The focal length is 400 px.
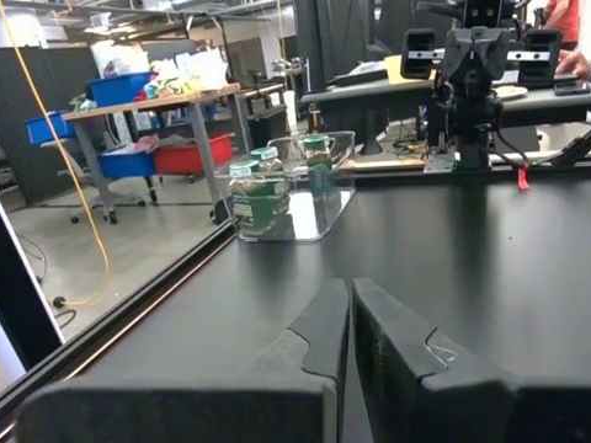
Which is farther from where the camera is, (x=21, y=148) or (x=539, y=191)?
(x=21, y=148)

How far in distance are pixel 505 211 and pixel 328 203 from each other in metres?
0.25

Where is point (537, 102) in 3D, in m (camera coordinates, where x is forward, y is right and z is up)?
(0.969, 0.608, 0.298)

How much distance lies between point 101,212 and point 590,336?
4.28 m

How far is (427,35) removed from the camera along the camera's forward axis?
528 mm

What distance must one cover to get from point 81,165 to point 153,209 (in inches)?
30.18

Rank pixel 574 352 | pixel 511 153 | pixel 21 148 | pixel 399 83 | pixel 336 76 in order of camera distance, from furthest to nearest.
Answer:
pixel 21 148, pixel 336 76, pixel 399 83, pixel 511 153, pixel 574 352

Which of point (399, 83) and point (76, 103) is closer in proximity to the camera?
point (399, 83)

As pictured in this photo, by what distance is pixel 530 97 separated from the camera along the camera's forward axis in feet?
3.26

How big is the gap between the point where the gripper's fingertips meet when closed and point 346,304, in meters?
0.02

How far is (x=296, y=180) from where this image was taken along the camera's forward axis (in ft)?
1.84

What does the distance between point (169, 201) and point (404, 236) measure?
12.524ft

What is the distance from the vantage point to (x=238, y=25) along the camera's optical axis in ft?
16.81

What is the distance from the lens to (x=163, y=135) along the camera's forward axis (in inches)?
144.10

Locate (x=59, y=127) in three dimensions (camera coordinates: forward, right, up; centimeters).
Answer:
(345.7, -199.4, 79.8)

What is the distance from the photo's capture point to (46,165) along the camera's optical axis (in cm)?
451.8

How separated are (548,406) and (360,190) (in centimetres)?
71.8

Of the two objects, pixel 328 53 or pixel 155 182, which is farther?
pixel 155 182

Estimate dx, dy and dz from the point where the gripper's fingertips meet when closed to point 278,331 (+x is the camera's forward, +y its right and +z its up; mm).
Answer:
(282, -31, -88)

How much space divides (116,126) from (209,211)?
1206 mm

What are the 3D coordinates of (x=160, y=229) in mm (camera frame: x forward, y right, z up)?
(3381, -1121, -68)

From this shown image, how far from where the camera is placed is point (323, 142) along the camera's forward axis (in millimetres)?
681

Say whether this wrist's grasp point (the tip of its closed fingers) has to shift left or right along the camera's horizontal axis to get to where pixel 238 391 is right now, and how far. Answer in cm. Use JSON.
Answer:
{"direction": "left", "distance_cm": 2.0}

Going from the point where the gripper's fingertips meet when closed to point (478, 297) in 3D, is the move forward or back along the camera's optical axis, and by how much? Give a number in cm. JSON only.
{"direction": "forward", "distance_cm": 27.1}

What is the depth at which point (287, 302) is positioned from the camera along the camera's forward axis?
0.44m

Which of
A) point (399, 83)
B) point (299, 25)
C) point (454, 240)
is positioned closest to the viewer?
point (454, 240)

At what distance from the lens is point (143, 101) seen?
2.94m
